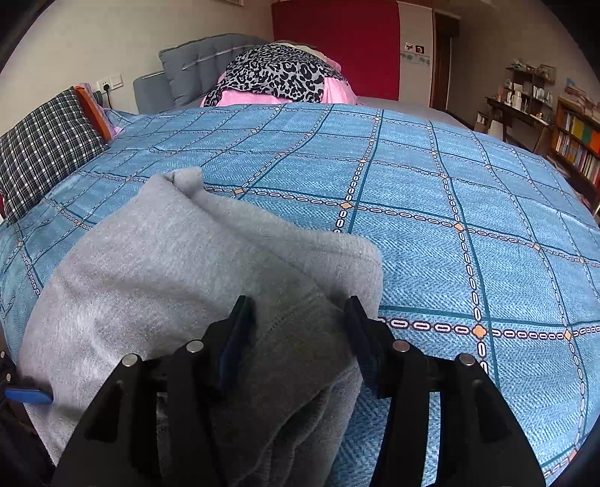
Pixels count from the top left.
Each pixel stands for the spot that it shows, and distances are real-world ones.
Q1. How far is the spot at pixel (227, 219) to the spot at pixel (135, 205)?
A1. Close to 85 millimeters.

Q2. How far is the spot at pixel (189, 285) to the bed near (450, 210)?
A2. Close to 268 millimeters.

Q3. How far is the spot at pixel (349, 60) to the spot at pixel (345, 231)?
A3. Close to 3429 millimeters.

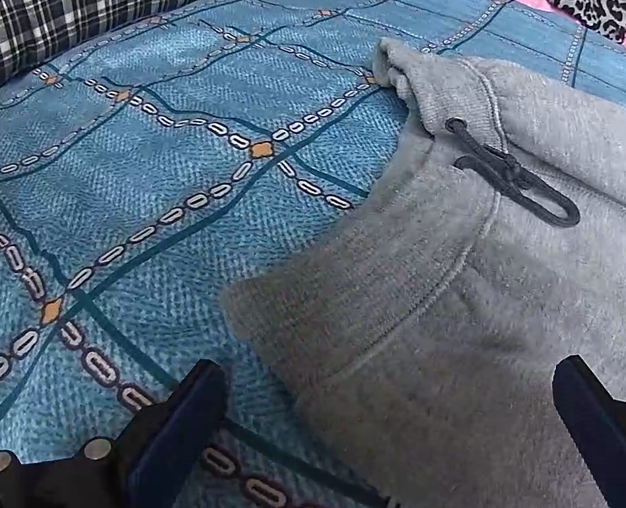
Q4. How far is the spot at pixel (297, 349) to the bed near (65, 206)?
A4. Close to 138 millimeters.

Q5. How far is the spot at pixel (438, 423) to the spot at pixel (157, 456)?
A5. Close to 76 millimeters.

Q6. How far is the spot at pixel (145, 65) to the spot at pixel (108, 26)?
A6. Close to 145 millimeters.

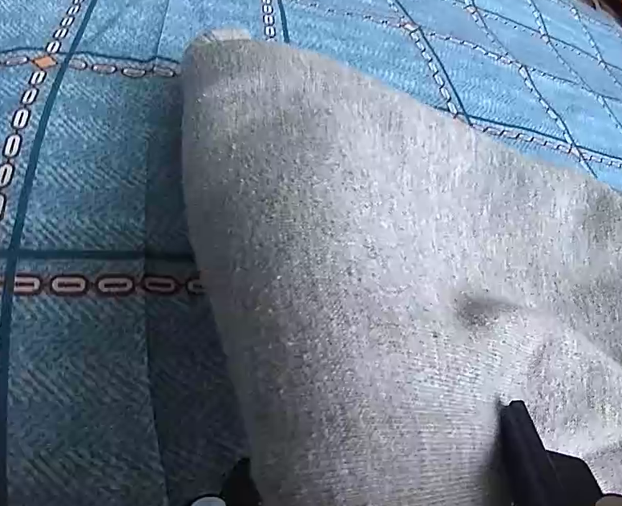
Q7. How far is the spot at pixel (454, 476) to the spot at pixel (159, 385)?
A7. Close to 92 millimeters.

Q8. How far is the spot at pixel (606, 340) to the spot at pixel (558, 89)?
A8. Close to 397 millimeters.

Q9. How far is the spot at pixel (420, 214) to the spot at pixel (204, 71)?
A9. Close to 90 millimeters.

